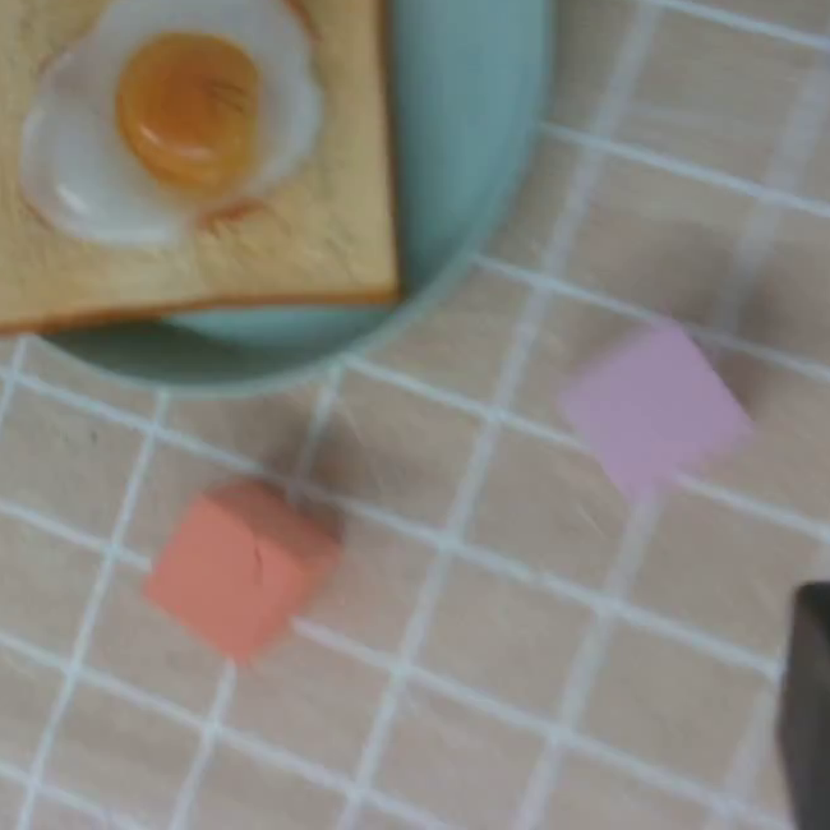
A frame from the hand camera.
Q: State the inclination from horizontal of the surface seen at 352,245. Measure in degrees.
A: 4 degrees
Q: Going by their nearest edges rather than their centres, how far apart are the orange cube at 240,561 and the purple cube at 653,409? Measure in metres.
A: 0.077 meters
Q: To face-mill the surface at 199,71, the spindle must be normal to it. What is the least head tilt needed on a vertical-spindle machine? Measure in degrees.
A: 16 degrees
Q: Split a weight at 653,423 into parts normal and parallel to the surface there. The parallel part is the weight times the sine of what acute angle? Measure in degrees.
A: 2 degrees
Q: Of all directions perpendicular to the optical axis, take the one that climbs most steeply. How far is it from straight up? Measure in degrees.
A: 76 degrees
